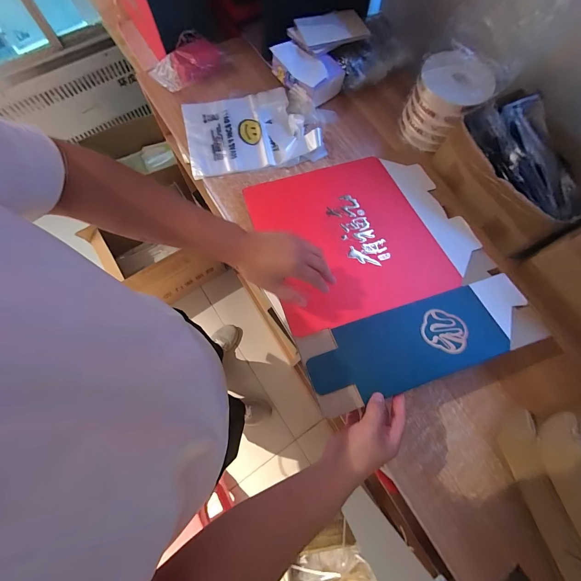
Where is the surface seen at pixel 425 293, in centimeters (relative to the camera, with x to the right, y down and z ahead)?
(22.0, 0.6, 46.6)

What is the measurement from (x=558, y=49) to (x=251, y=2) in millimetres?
675

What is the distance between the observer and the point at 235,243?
1.168 feet

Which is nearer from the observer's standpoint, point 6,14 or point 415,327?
point 415,327

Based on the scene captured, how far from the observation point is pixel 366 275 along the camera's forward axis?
1.581 feet

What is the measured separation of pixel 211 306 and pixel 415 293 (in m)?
1.055

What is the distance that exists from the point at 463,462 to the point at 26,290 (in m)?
0.595

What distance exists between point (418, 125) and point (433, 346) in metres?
0.468

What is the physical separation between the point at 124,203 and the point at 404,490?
1.846 ft

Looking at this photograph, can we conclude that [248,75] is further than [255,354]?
No

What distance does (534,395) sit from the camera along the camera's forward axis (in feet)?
1.566

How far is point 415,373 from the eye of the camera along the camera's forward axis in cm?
40.4

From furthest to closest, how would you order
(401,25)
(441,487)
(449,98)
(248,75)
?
(401,25) → (248,75) → (449,98) → (441,487)

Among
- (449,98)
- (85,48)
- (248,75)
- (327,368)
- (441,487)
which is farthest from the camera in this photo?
(85,48)

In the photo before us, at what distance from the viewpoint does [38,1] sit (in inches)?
40.91

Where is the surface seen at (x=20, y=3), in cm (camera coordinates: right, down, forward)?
(-88.0, -93.7, 93.1)

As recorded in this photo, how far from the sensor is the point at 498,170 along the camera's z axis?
0.483 m

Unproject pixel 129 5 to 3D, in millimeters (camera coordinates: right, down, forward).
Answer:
(-385, -681, 682)

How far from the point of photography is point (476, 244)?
513 mm

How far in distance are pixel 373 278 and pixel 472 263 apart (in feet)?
0.592

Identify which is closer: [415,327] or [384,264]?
[415,327]

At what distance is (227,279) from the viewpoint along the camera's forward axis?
1338 millimetres

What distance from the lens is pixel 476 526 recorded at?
434mm
